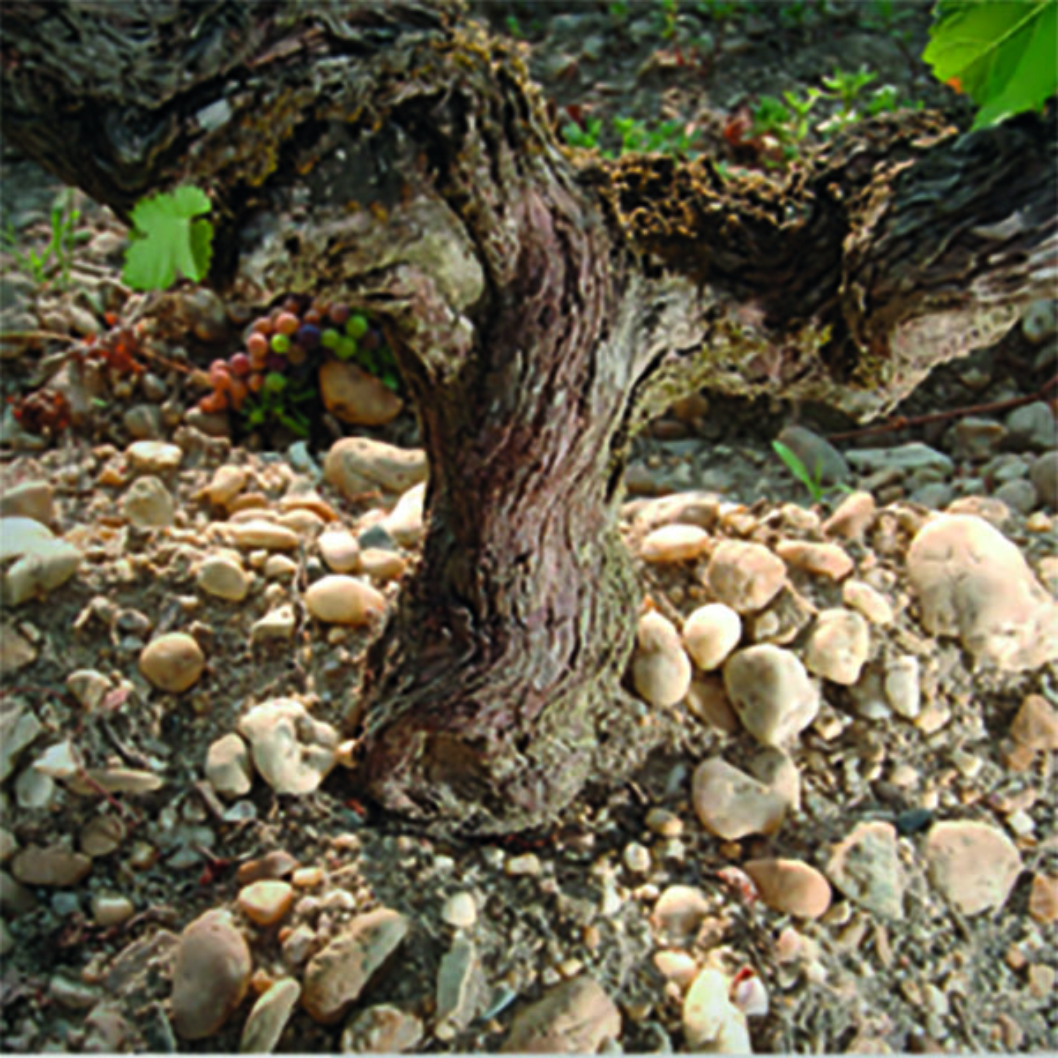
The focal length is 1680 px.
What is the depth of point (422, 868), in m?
1.18
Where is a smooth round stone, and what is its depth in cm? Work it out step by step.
Pixel: (208, 974)
Edge pixels: (194, 1039), (223, 910)
Apparent span = √((223 - 194)² + (1039 - 910)²) = 132 px
True span ≈ 8.7 cm
Distance = focal length × true span / apparent span = 1680 × 8.7 / 132 = 110.7 cm
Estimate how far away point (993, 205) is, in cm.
103.7
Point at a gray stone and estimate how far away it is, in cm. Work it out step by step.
Pixel: (983, 593)
Edge pixels: (921, 529), (1048, 660)
Apparent span = √((1048 - 921)² + (660 - 529)²) = 182 px
True span ≈ 14.3 cm
Distance = focal length × true span / apparent span = 1680 × 14.3 / 182 = 132.0 cm
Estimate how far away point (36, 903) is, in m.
1.15
